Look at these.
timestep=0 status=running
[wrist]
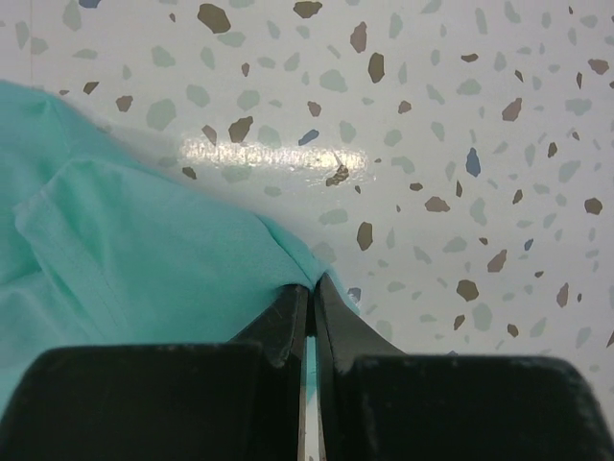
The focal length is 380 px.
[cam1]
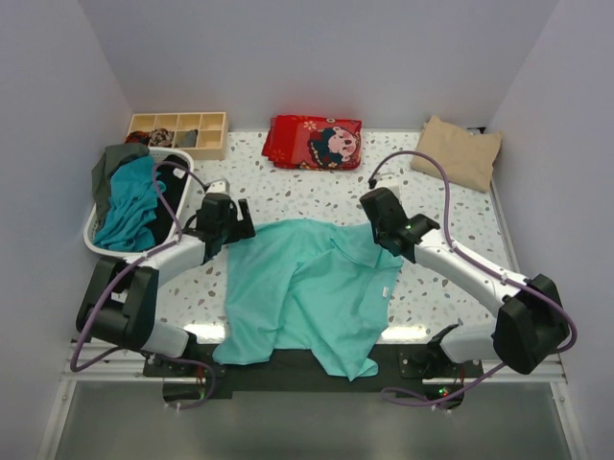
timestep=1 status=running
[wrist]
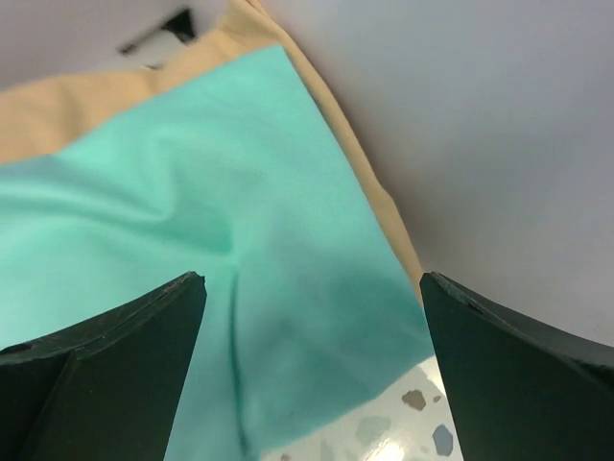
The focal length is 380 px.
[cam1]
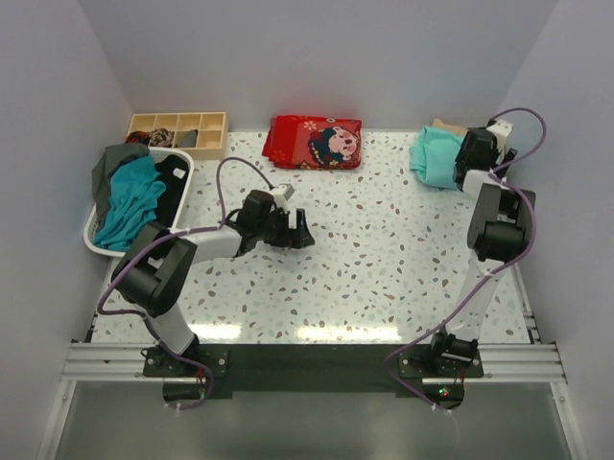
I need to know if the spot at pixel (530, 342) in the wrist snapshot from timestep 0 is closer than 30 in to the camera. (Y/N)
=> Y
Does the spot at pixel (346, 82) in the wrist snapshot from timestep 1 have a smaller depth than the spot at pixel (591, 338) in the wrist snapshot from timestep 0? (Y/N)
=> Y
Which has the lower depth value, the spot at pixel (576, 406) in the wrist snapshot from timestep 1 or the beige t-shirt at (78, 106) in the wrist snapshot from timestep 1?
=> spot at pixel (576, 406) in the wrist snapshot from timestep 1
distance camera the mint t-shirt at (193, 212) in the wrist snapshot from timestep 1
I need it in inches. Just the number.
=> 7.8
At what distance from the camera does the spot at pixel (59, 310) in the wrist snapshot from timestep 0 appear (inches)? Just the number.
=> 8.8
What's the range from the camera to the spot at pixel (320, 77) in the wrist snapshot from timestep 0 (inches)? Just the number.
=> 10.1
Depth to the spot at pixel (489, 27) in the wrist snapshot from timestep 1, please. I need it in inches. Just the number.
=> 4.9
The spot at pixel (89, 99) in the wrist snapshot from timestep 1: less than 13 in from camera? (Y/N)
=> Y
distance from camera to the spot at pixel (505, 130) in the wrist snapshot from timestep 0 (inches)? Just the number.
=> 11.5
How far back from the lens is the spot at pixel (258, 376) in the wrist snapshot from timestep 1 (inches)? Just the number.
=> 7.2
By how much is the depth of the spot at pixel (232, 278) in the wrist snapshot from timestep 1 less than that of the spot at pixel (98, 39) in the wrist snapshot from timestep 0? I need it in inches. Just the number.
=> 1.3
